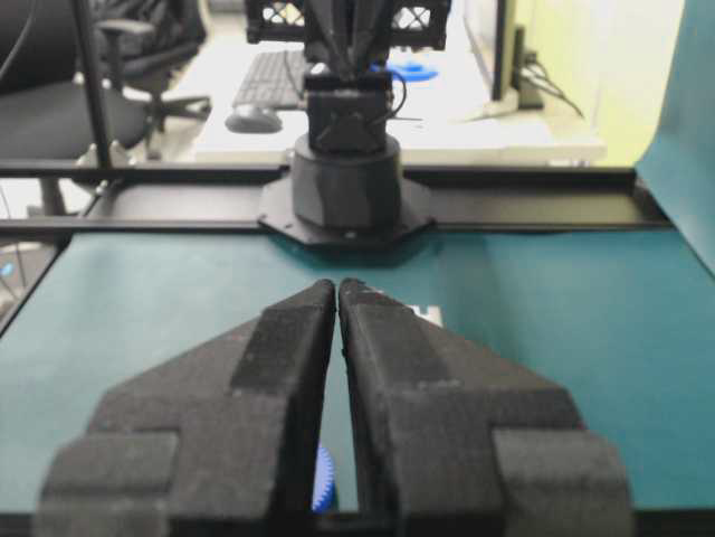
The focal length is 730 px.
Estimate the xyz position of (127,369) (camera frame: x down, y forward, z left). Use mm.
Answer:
(71, 568, 176)

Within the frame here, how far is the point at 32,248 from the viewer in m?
0.774

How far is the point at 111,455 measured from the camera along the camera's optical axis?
0.061 meters

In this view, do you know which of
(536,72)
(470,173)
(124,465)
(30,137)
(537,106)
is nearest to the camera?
(124,465)

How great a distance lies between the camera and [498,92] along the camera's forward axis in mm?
1200

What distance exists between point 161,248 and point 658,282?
0.490 m

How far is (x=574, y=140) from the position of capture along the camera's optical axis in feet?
3.651

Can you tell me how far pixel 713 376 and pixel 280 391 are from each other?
566 mm

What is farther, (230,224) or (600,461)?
(230,224)

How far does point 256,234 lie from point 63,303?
0.208m

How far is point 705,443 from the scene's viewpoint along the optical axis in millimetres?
497

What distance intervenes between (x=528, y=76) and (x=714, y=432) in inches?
37.00

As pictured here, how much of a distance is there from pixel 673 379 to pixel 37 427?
469mm

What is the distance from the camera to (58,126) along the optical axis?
1.755 metres

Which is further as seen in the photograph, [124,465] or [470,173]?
[470,173]

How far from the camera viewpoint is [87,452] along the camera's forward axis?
6.2cm

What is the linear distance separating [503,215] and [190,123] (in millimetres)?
2660

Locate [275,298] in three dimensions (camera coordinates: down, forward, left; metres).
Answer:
(0.017, 0.657, 0.070)

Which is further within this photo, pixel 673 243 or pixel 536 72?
pixel 536 72

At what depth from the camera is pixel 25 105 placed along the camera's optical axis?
185.7cm

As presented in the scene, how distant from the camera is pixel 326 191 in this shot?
27.85 inches

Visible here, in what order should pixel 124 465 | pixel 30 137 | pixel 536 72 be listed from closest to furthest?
pixel 124 465, pixel 536 72, pixel 30 137

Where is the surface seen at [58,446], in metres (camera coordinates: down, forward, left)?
(0.114, 0.493, 0.200)
